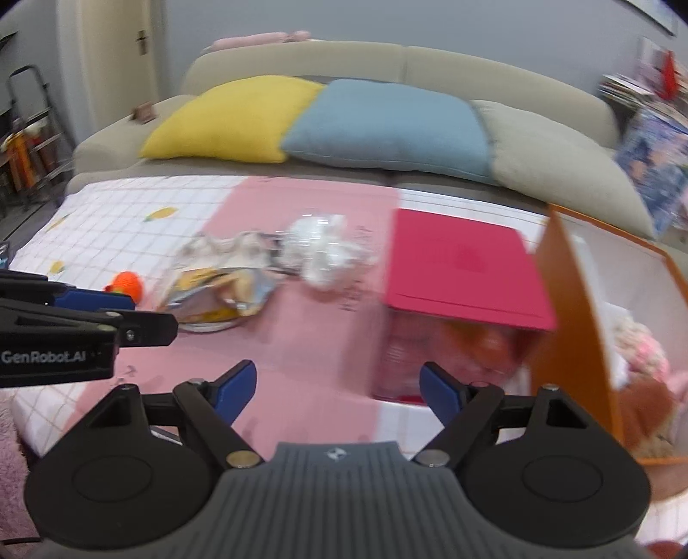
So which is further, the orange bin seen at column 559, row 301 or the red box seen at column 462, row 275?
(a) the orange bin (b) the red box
(a) the orange bin

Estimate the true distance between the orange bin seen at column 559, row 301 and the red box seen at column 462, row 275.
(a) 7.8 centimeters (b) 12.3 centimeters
(b) 12.3 centimeters

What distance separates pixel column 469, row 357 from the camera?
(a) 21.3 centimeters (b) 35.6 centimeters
(a) 21.3 centimeters

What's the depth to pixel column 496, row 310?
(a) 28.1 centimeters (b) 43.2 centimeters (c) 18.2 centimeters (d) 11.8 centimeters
(c) 18.2 centimeters

